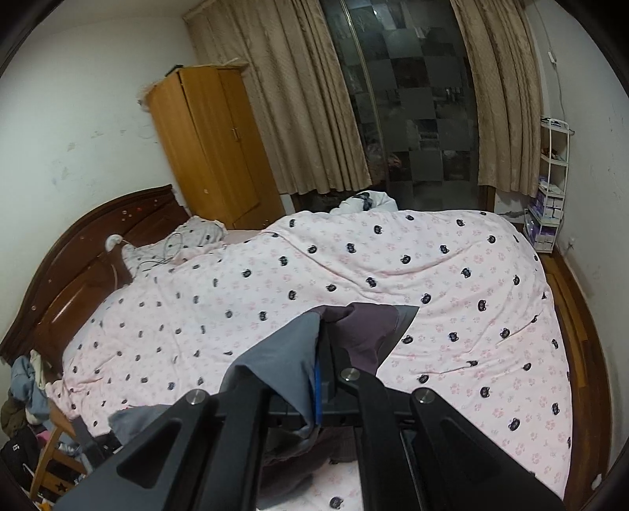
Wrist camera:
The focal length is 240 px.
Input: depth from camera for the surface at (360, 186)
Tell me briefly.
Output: The estimated depth of the surface at (360, 186) from the camera is 178.1cm.
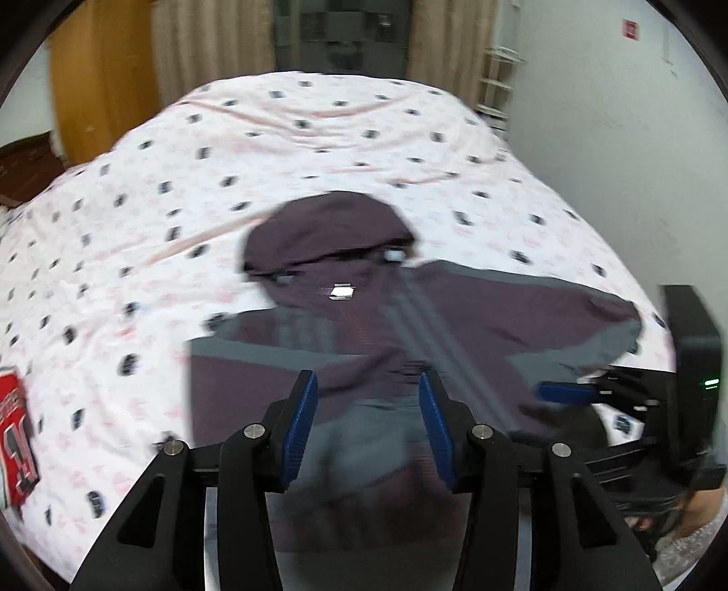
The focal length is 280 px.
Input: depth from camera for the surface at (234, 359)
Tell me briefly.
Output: The estimated depth of the surface at (234, 359) from the camera is 22.9cm.
